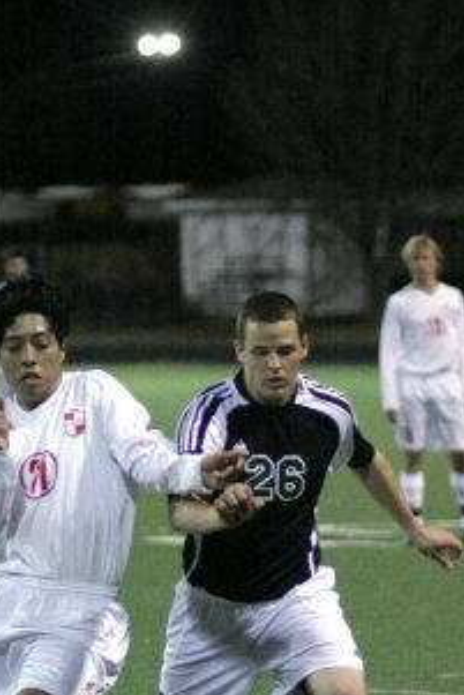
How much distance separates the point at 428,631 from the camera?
93.8 feet

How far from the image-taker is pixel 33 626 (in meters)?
15.6

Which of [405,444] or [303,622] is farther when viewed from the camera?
[405,444]

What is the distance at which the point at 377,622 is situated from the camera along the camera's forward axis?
29.5 meters

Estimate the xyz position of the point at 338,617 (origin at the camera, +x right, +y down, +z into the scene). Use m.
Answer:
(0.31, 0.78, 16.55)

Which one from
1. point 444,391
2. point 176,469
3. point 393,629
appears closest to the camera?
point 176,469

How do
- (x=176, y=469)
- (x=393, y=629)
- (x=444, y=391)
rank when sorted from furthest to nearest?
1. (x=444, y=391)
2. (x=393, y=629)
3. (x=176, y=469)

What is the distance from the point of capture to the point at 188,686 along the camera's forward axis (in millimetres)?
16498

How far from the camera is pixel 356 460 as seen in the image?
55.7 feet

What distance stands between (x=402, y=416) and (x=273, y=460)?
2220 centimetres

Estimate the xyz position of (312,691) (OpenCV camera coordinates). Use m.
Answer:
(0.23, 0.98, 16.37)

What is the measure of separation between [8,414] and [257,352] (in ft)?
2.46

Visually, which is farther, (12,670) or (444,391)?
(444,391)

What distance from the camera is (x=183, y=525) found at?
1542cm

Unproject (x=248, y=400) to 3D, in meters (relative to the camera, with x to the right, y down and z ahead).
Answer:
(0.05, 0.15, 16.52)

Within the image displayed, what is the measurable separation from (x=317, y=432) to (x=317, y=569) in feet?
1.49

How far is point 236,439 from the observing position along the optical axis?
16.3 m

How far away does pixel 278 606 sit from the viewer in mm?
16425

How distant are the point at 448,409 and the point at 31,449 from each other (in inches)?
889

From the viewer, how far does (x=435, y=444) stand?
1515 inches

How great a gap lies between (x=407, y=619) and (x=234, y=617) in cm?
1327

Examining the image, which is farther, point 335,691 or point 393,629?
point 393,629

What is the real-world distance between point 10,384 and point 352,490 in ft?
104
